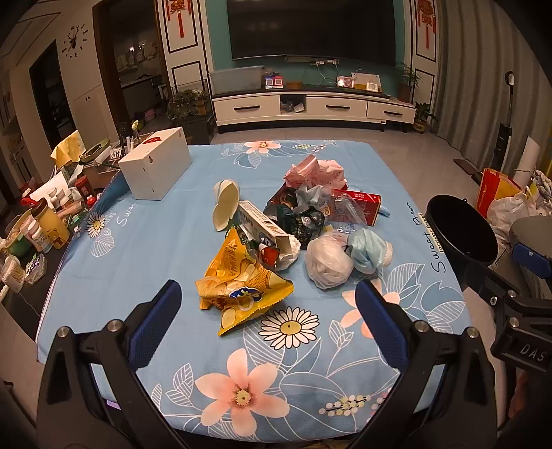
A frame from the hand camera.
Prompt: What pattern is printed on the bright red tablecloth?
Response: The tablecloth is blue, not red, and it is printed with flowers and leaves.

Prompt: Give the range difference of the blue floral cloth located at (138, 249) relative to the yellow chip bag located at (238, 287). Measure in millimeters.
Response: 125 mm

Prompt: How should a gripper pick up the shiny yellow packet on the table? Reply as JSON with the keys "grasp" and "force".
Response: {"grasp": "pinch a raised fold of the packet", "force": "light"}

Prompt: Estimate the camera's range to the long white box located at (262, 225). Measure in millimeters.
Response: 284 mm

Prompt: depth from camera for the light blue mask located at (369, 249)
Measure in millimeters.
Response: 244 mm

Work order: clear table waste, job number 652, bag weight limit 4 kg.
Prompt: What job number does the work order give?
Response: 652

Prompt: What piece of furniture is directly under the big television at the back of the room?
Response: A white TV cabinet

